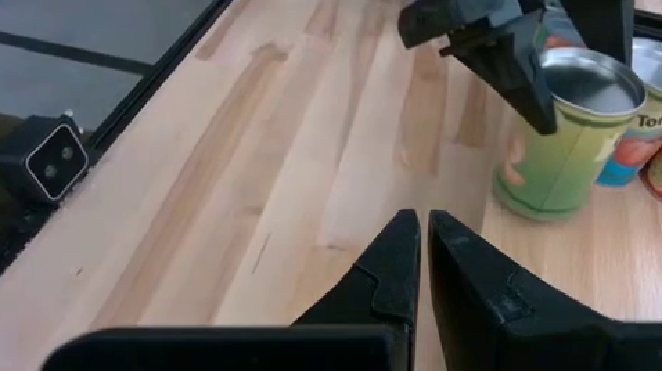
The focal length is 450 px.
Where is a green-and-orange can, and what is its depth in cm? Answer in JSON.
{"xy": [550, 166], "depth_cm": 29.1}
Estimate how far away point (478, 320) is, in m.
0.067
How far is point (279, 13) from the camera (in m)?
0.548
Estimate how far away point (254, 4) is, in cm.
55.1
